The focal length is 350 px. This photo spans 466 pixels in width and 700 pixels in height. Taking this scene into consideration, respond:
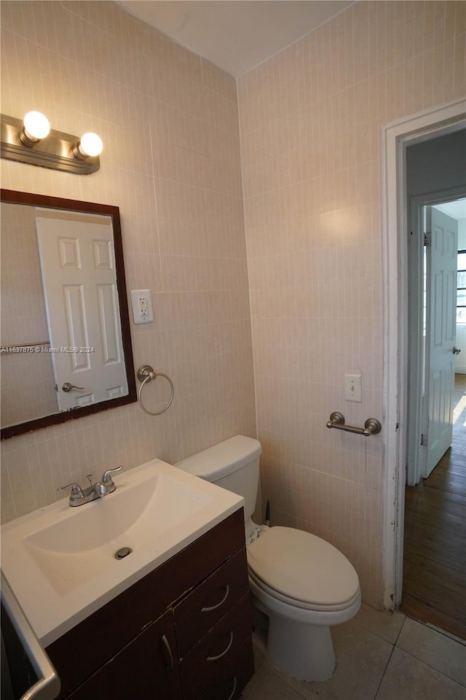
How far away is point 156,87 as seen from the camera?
138cm

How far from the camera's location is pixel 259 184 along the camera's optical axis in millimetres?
1721

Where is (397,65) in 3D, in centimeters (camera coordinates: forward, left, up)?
(127, -59, 102)

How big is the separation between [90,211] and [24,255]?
0.91 feet

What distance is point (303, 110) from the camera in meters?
1.52

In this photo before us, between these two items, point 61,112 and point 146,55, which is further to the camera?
point 146,55

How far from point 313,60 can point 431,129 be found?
59 centimetres

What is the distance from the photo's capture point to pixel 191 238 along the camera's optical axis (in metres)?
1.55

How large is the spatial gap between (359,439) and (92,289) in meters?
1.26

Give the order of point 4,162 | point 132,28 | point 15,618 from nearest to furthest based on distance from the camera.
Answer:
point 15,618
point 4,162
point 132,28

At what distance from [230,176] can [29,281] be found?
109 cm

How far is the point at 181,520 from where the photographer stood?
3.53 ft

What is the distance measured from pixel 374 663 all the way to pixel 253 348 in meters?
1.42

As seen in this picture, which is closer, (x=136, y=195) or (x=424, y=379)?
(x=136, y=195)

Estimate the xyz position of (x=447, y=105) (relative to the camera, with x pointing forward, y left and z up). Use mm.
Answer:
(1189, -723, 824)

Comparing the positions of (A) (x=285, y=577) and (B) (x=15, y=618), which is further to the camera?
(A) (x=285, y=577)

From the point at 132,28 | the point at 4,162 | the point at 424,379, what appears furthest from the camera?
the point at 424,379

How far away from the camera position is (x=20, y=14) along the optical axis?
1032 mm

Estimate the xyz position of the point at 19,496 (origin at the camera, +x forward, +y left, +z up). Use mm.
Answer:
(1077, 653, -448)

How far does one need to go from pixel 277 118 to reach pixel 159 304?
1017 millimetres

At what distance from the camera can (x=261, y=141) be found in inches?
66.0

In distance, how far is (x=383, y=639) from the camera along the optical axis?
1.49 metres

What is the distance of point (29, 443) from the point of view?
1094 millimetres
